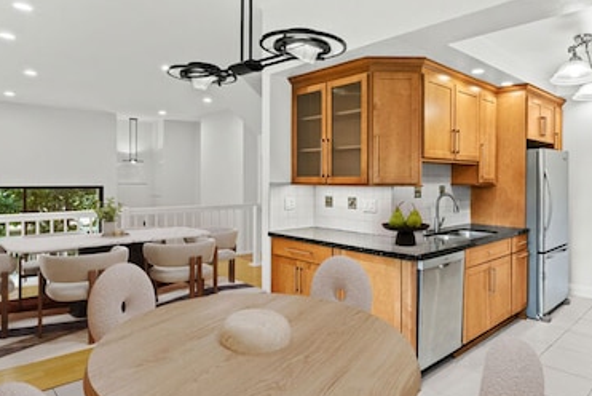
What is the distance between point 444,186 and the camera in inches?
150

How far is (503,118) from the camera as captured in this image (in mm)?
3828

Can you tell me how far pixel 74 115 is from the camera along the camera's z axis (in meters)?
8.12

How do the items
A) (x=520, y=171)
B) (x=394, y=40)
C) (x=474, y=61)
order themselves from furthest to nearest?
(x=520, y=171) → (x=474, y=61) → (x=394, y=40)

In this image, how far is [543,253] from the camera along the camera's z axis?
145 inches

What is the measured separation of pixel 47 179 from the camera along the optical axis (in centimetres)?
799

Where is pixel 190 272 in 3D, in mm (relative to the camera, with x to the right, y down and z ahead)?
(-967, 702, 4354)

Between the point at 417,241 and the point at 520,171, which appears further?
the point at 520,171

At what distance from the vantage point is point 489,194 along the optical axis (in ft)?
13.1

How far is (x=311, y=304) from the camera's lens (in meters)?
1.98

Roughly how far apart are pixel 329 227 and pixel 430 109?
1.39m

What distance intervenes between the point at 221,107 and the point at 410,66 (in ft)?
17.0

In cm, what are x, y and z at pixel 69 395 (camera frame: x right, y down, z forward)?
(-135, 120, 293)

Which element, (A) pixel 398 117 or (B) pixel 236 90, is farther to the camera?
(B) pixel 236 90

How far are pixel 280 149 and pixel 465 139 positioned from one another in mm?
1589

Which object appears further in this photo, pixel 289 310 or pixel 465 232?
pixel 465 232

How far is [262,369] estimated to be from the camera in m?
1.35

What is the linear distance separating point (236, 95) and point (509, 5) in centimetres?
434

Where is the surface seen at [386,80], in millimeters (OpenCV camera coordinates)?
(691, -877, 3101)

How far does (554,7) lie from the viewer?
186 centimetres

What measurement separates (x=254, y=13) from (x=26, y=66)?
3415 millimetres

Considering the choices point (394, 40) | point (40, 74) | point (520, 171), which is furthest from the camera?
point (40, 74)

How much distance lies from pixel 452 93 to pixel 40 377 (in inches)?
141
